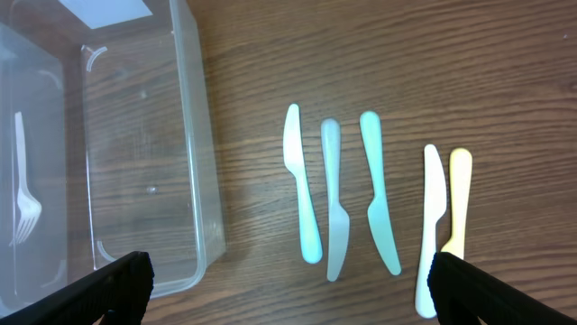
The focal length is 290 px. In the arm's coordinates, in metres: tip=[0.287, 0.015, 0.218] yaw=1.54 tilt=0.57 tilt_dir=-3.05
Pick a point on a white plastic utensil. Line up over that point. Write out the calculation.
White plastic utensil: at (339, 221)
Going straight down, the gripper lands at: (303, 221)
Offset right in the image ~ 0.038 m
Offset up in the image ~ 0.001 m
Image right, in the arm's axes = (cos(yaw), sin(yaw)) = (cos(1.54), sin(1.54)) = (0.031, 1.000)
Image up, in the arm's axes = (-sin(yaw), cos(yaw)) = (-1.000, 0.031)
Move = offset right * image right + offset up * image up = 0.038 * (0.031, 1.000) + 0.001 * (-1.000, 0.031) = (0.000, 0.038) m
Target = tip + move = (0.287, 0.015) + (0.000, 0.038) = (0.287, 0.053) m
Length of the move = sqrt(0.000**2 + 0.038**2) = 0.038 m
Lined up before moving (within 0.02 m)? 0.038 >= 0.02, so no
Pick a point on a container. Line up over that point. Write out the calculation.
Container: at (103, 87)
Going straight down, the gripper lands at: (303, 221)
Offset right in the image ~ -0.257 m
Offset up in the image ~ 0.165 m
Image right, in the arm's axes = (cos(yaw), sin(yaw)) = (cos(1.54), sin(1.54)) = (0.031, 1.000)
Image up, in the arm's axes = (-sin(yaw), cos(yaw)) = (-1.000, 0.031)
Move = offset right * image right + offset up * image up = -0.257 * (0.031, 1.000) + 0.165 * (-1.000, 0.031) = (-0.173, -0.252) m
Target = tip + move = (0.287, 0.015) + (-0.173, -0.252) = (0.114, -0.237) m
Length of the move = sqrt((-0.173)**2 + (-0.252)**2) = 0.306 m
Lined up before moving (within 0.02 m)? 0.306 >= 0.02, so no
